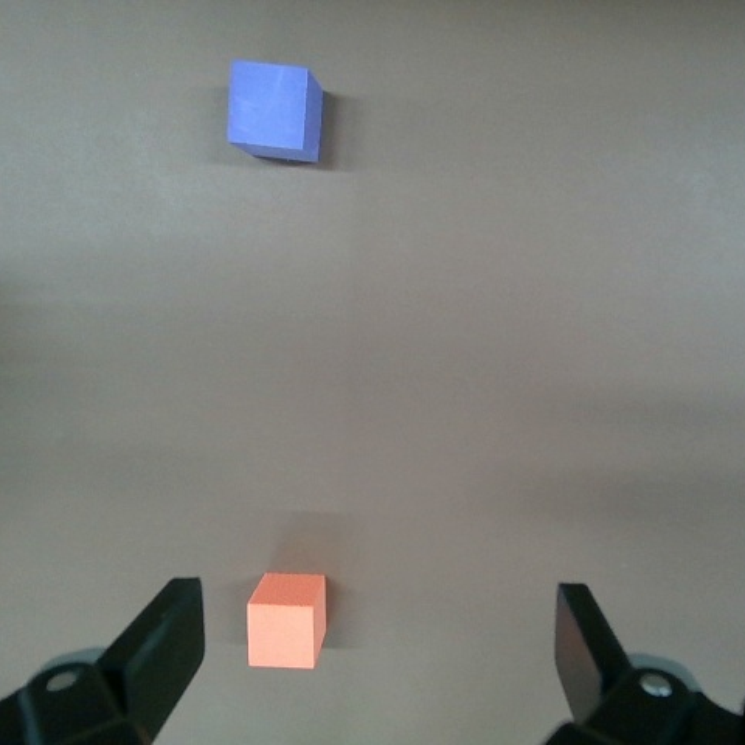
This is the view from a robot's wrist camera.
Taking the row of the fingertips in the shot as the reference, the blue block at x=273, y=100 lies above it.
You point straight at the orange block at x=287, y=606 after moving 0.110 m to the left and 0.194 m down.
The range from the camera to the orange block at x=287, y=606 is 0.546 m.
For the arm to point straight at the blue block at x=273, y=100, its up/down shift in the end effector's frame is 0.235 m up.
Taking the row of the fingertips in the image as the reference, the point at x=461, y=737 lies below it.
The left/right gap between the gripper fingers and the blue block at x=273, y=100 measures 0.102 m to the left.
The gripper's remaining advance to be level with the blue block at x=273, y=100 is 0.324 m.
